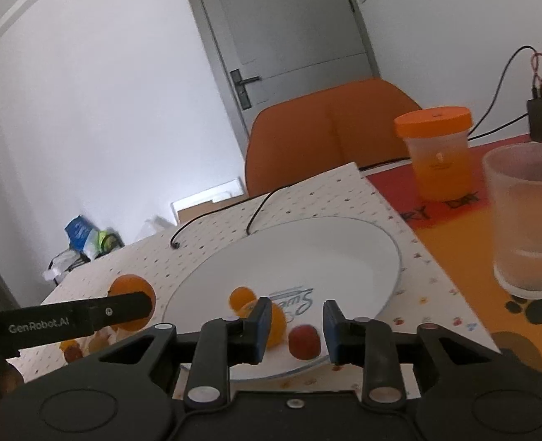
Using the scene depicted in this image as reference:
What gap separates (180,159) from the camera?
1.760 m

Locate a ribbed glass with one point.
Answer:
(535,223)

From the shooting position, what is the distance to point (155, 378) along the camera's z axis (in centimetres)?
6.5

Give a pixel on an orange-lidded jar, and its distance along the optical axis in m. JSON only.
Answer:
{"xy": [438, 153], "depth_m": 0.317}

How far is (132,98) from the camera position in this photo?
1.616 meters

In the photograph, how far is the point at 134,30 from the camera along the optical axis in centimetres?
145.5

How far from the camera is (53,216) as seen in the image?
188.8cm

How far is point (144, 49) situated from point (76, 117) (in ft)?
2.050

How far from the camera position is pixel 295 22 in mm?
1447

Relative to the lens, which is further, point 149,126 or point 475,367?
point 149,126

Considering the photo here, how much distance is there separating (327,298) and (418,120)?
0.228 m

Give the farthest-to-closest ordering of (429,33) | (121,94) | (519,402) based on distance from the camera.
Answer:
(121,94)
(429,33)
(519,402)

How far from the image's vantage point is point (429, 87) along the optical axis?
3.492 ft

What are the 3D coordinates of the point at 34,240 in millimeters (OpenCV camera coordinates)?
(-1922, 134, 1952)

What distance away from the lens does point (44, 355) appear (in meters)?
0.323

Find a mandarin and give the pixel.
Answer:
[274,325]

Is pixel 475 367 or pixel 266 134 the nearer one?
pixel 475 367

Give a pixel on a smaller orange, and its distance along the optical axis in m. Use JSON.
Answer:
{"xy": [241, 298], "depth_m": 0.266}

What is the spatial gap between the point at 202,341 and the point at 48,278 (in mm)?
2351

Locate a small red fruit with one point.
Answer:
[304,342]

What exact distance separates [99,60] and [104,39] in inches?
5.36

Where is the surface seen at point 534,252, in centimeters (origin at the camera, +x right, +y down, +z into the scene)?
(17.2, 1.9, 14.8)
